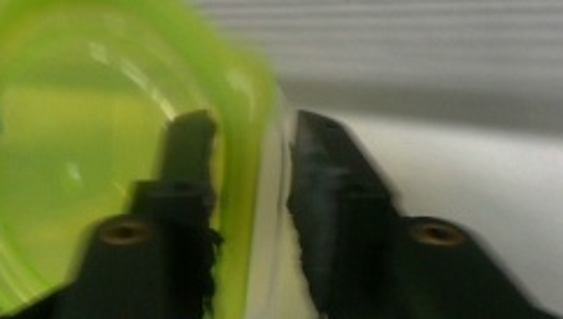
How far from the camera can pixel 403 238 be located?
72 mm

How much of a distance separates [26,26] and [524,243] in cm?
15.1

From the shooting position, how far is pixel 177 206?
0.073 m

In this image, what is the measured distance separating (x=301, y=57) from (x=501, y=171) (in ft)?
0.292

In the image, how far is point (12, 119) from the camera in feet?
0.460

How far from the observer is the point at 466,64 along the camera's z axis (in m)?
0.187

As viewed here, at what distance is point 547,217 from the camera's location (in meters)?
0.151

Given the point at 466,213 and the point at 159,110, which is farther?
the point at 466,213

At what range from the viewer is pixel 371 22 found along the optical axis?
0.699 ft

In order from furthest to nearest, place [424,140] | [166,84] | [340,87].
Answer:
[340,87], [424,140], [166,84]

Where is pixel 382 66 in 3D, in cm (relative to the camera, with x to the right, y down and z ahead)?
(3.7, -3.5, 19.8)

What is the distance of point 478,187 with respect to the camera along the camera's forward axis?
161 millimetres

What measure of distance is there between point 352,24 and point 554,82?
77 mm

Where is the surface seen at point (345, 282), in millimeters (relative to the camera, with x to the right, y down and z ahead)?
(9, 18, 79)

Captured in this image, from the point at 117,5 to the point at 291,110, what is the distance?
0.307ft

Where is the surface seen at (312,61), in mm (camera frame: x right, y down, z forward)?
(12, -40, 210)

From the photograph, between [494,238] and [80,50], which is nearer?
[80,50]

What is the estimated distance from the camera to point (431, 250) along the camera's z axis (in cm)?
6.9

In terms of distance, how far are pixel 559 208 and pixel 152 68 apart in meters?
0.116

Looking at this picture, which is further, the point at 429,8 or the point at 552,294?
the point at 429,8

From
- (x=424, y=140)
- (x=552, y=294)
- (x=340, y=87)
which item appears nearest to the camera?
(x=552, y=294)

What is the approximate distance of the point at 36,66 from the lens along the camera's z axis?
0.440 ft
